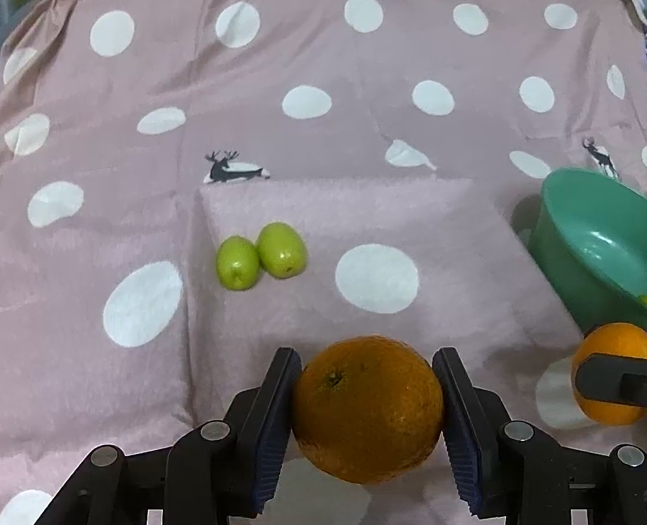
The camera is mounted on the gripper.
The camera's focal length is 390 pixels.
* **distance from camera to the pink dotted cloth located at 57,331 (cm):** 24.1
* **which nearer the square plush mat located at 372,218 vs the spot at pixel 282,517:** spot at pixel 282,517
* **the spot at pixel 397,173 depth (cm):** 38.5
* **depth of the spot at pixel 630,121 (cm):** 53.7
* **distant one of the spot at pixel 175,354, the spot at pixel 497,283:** spot at pixel 497,283
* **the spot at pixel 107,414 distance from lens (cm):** 20.0
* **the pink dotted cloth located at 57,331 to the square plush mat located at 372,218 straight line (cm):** 28.6
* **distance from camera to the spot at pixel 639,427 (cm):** 20.0
